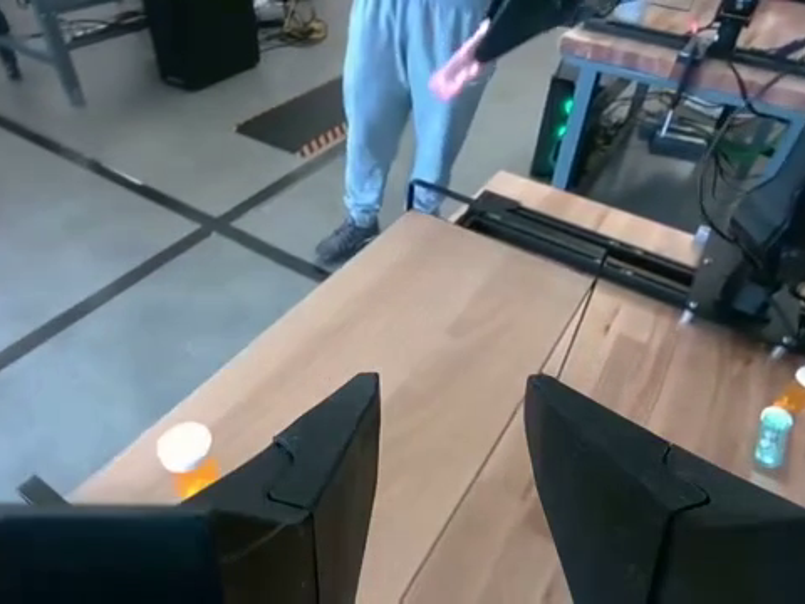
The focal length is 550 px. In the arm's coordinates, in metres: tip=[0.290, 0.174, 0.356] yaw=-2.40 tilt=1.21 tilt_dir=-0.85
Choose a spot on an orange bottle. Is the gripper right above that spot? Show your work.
Orange bottle: pixel (183, 445)
Going straight down, the gripper lands: below the image
Offset right in the image ≈ -0.123 m
Offset up in the image ≈ 0.095 m
Image right, in the arm's axes = (cos(yaw), sin(yaw)) = (cos(-2.40), sin(-2.40)) = (-0.737, -0.675)
Image up, in the arm's axes = (-sin(yaw), cos(yaw)) = (0.675, -0.737)
Move = offset right × image right + offset up × image up = -0.123 × (-0.737, -0.675) + 0.095 × (0.675, -0.737) = (0.155, 0.013) m
Target = tip + move = (0.290, 0.174) + (0.155, 0.013) = (0.445, 0.187) m
Length of the move = √(0.155² + 0.013²) = 0.156 m
Lined up (within 0.02 m)? 0.156 ≥ 0.02, so no
